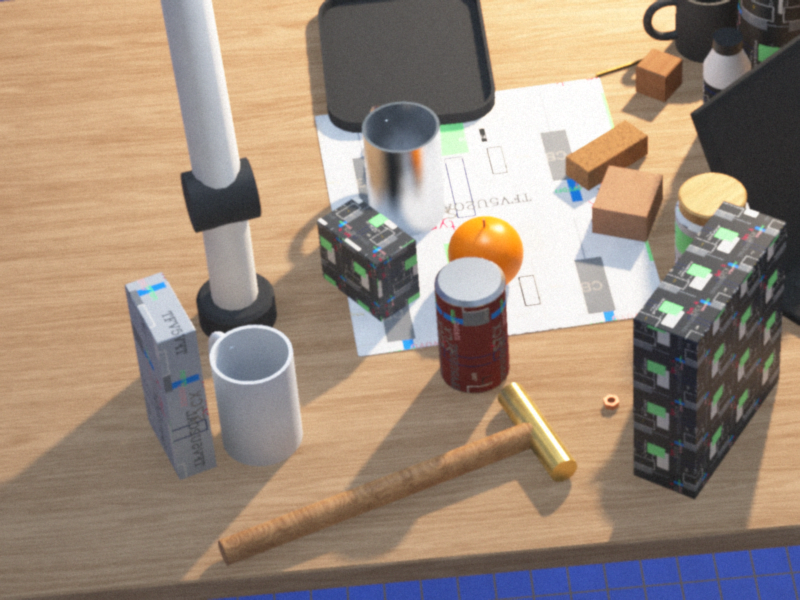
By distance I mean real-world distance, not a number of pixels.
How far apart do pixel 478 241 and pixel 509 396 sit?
174mm

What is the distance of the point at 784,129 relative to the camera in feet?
8.901

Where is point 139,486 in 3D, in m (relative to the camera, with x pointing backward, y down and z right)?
(-2.605, 0.172, -0.240)

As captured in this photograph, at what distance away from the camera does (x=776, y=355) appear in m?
2.619

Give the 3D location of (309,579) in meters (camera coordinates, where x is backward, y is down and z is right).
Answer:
(-2.527, 0.250, -0.081)

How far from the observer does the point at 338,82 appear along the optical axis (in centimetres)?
299.8

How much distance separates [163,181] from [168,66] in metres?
0.186

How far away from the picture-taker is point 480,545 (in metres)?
2.528

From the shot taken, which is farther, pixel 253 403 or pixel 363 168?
pixel 363 168

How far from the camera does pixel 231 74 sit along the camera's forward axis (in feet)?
9.925

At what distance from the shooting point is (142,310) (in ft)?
8.245

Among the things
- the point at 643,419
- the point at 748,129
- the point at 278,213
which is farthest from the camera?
the point at 278,213

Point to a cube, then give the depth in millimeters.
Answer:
[658, 75], 2928 millimeters

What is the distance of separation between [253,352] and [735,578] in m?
1.212

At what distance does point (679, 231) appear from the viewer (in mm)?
2630

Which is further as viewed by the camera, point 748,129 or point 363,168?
point 363,168

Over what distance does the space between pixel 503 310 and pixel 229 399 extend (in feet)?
0.875

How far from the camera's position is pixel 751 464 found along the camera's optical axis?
257.9 cm
